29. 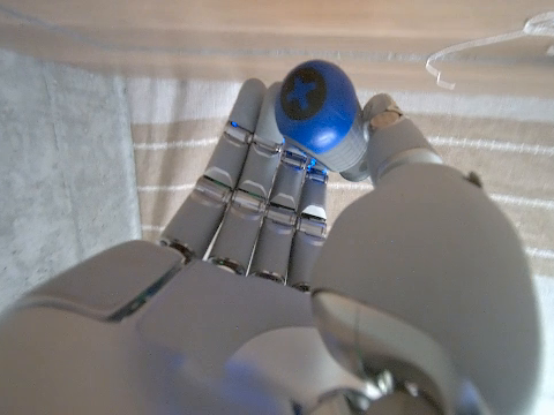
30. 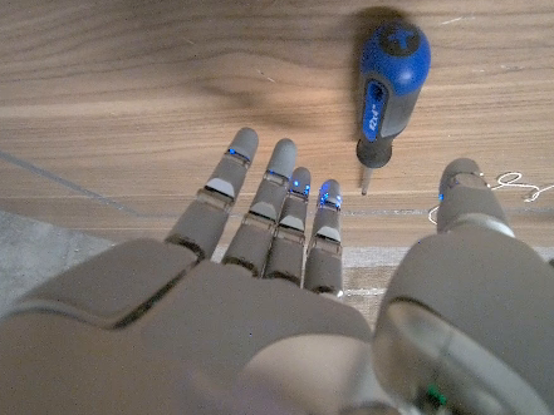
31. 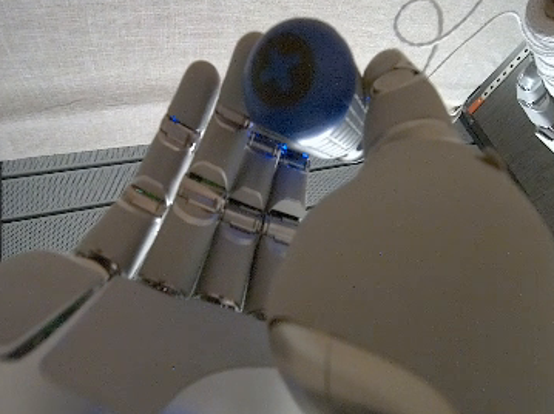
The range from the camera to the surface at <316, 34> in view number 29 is 281 millimeters.
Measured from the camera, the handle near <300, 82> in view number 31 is 101 millimeters away.
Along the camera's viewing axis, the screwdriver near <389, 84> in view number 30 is 126 millimeters out.
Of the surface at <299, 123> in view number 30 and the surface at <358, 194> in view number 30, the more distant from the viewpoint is the surface at <358, 194> in view number 30.
